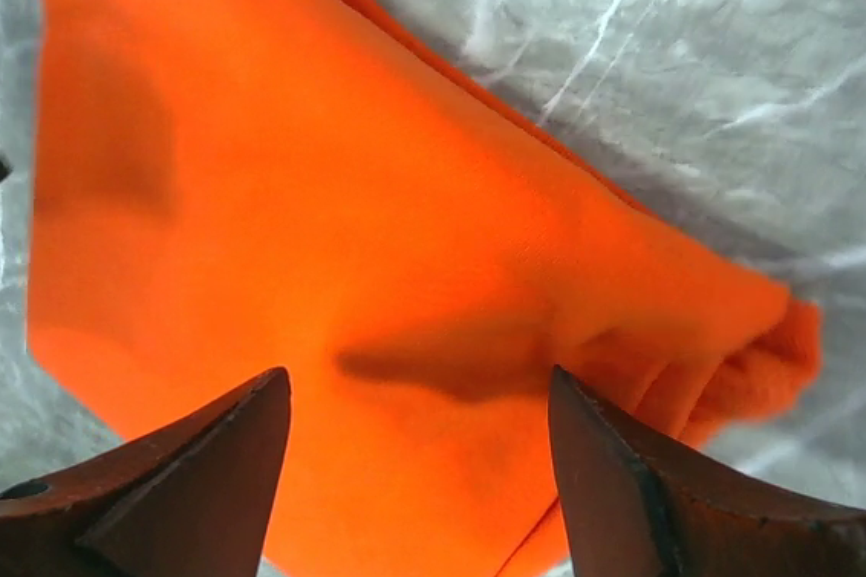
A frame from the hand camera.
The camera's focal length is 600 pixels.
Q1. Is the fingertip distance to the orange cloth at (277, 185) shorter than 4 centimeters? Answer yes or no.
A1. No.

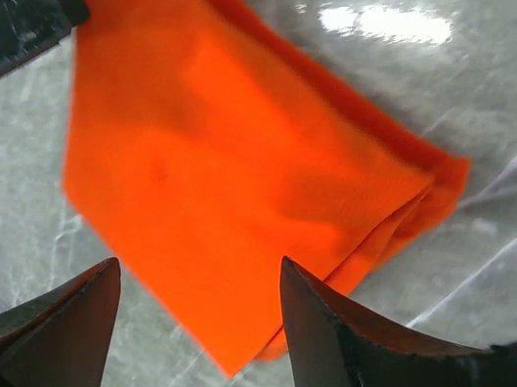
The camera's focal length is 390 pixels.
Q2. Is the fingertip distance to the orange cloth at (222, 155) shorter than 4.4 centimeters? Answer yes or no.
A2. No.

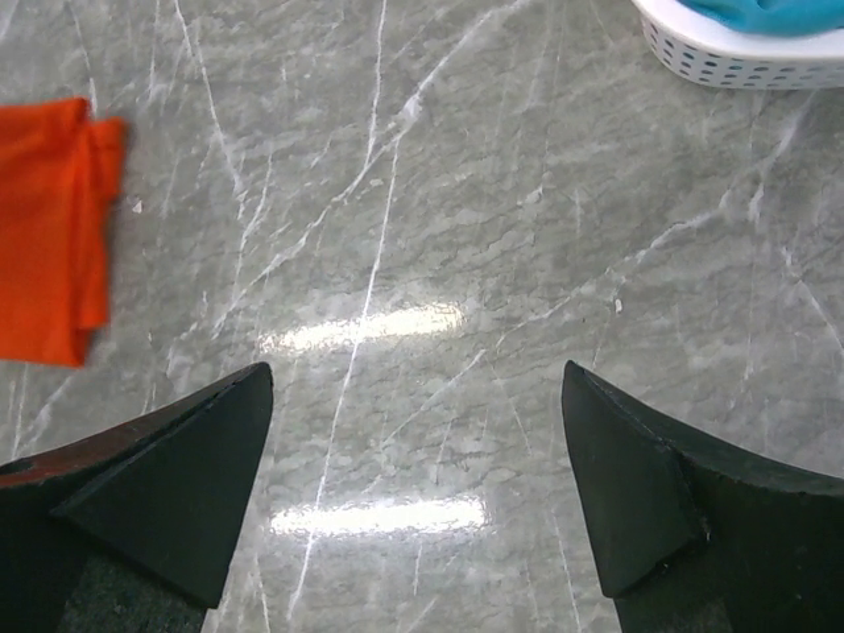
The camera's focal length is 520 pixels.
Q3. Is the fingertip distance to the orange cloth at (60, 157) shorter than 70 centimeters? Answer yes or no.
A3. Yes.

